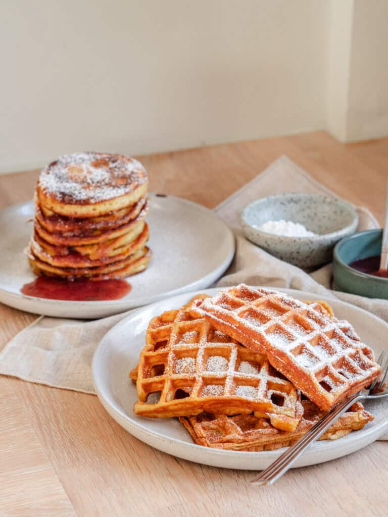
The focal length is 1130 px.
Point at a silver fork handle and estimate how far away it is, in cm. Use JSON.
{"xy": [303, 444], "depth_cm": 77.2}
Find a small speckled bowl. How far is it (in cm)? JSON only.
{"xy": [307, 215], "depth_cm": 115.9}
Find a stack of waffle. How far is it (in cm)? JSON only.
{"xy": [252, 369], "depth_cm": 84.2}
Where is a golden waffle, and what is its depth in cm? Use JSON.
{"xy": [263, 431], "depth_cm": 79.1}
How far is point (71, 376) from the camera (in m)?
0.92
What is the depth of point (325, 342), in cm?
85.9
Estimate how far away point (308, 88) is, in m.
1.49
